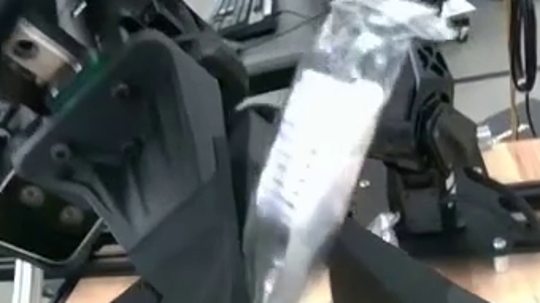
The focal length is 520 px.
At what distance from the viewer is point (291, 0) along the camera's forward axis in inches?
42.30

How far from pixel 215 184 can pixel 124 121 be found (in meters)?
0.036

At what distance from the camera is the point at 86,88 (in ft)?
0.432

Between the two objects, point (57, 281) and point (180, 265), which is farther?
point (57, 281)

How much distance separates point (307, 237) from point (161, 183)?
0.172 ft

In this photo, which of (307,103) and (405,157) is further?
(405,157)

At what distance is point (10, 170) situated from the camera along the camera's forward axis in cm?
17.4

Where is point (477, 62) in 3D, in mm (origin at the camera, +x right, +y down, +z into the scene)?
(1043, -451, 2689)

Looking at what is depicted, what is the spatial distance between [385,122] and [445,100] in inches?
1.88

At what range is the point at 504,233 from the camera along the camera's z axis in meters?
0.420

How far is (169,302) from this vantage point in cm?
6.8

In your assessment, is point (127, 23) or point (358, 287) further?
point (127, 23)

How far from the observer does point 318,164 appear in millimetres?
87

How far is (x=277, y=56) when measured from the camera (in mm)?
820

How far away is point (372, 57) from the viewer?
0.086 meters

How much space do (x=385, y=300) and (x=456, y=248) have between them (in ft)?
1.271

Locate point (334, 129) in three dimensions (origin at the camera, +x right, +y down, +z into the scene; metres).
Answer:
(0.010, -0.004, 0.085)

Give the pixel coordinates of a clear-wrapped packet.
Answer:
(302, 205)
